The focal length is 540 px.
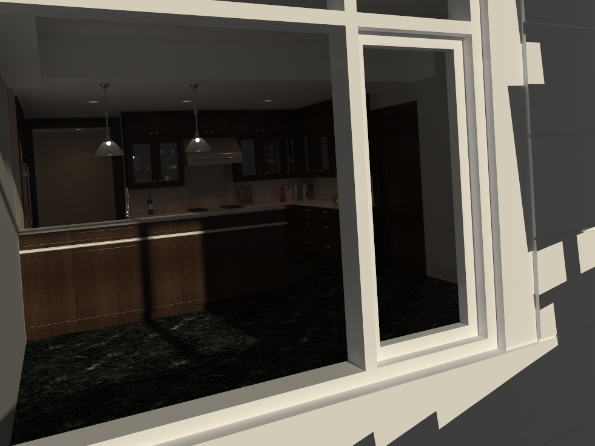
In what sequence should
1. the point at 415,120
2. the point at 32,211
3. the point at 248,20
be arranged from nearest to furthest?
the point at 248,20 < the point at 415,120 < the point at 32,211

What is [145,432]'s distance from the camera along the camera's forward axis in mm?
2047

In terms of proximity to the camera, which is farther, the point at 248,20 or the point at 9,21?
the point at 9,21

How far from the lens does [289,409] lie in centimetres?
227

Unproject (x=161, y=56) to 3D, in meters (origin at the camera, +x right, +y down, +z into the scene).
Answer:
(-1.46, -1.78, 5.61)

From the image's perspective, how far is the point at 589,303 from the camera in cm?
301

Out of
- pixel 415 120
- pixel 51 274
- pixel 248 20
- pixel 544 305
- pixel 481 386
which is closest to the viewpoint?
pixel 248 20

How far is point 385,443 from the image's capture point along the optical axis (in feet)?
7.98

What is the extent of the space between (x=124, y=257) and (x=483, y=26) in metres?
4.36

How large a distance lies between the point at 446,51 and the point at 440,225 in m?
4.38

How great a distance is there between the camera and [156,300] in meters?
5.89

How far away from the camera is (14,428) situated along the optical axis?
11.8ft

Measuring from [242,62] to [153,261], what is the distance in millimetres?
2429

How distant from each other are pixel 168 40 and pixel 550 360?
469 centimetres

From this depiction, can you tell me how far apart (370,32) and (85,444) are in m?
2.04

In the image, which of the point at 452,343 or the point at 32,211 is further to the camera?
the point at 32,211

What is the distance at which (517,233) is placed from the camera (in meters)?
2.75

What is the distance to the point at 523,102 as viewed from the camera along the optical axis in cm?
272

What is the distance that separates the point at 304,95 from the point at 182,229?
2.98m

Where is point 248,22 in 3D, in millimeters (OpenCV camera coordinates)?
(-203, -827, 2150)

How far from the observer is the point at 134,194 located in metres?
8.89

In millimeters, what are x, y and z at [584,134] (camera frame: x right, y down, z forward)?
(1601, -491, 2940)

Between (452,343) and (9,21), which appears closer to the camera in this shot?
(452,343)
